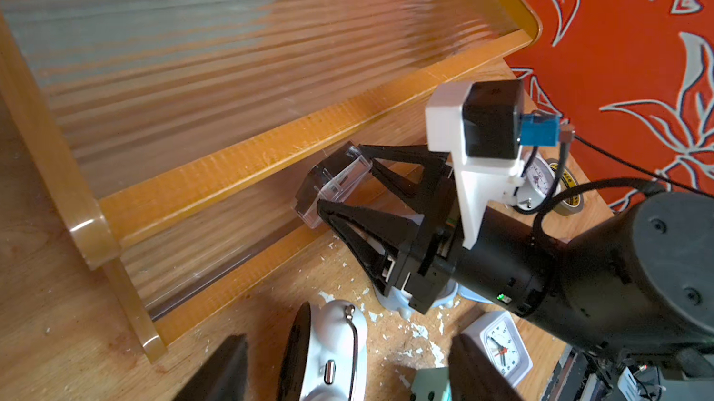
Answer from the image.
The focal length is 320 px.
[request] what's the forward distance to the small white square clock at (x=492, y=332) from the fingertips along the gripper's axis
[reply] 18 centimeters in the pointing direction.
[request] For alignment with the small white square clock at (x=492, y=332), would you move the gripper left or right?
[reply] Right, I think.
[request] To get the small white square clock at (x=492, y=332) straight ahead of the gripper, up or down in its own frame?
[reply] You'd move down.
